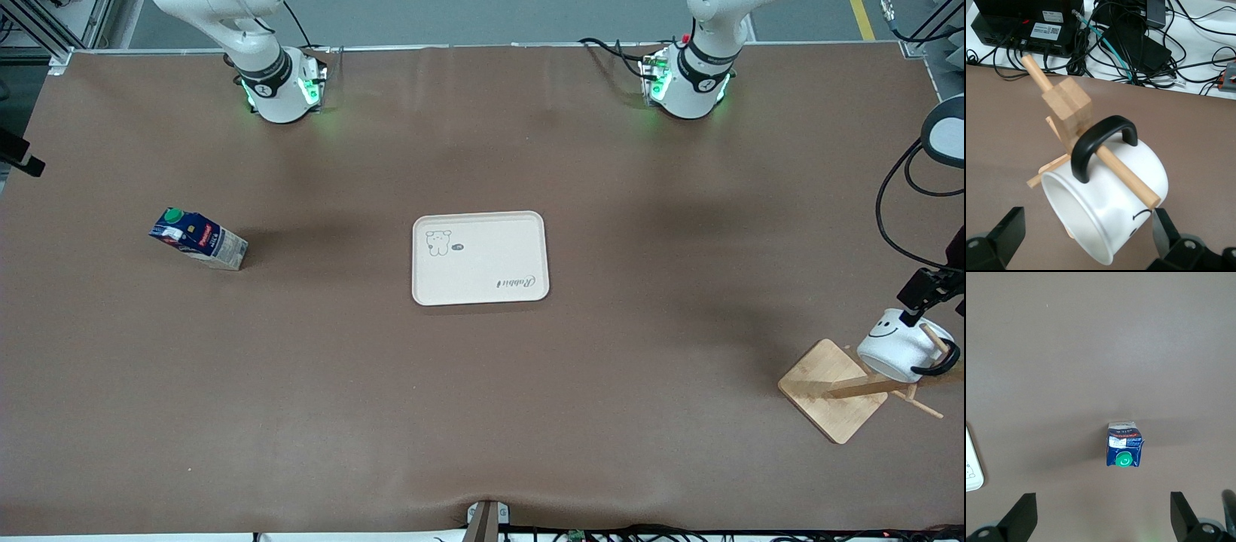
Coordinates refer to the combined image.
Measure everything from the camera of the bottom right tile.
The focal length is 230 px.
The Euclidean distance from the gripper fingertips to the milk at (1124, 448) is 11.4 in.
